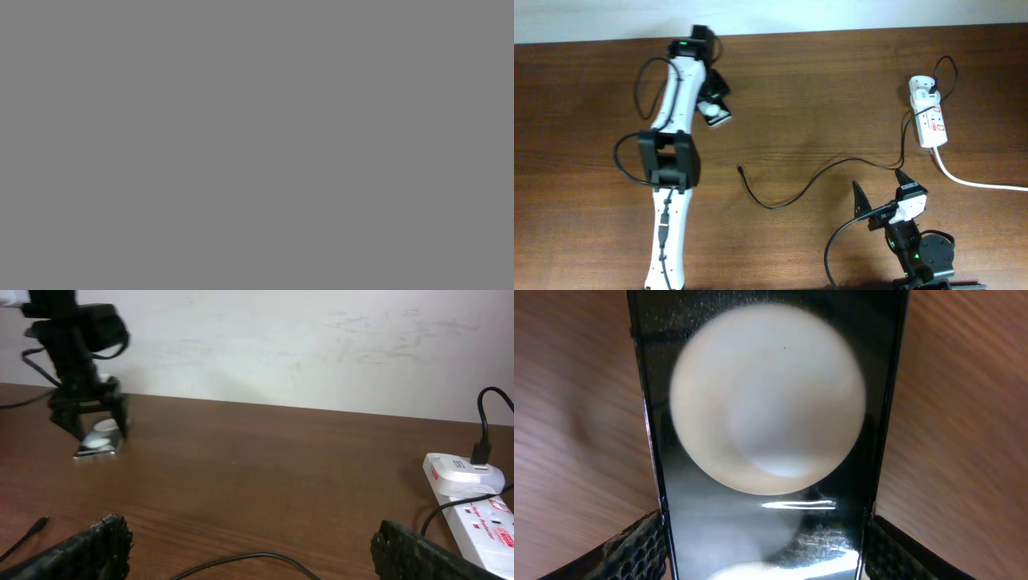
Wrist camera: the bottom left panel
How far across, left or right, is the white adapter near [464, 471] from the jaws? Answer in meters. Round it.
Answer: 0.25 metres right.
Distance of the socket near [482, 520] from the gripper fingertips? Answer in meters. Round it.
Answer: About 0.32 metres.
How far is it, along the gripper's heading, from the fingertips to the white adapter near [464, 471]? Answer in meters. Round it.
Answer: About 0.19 metres.
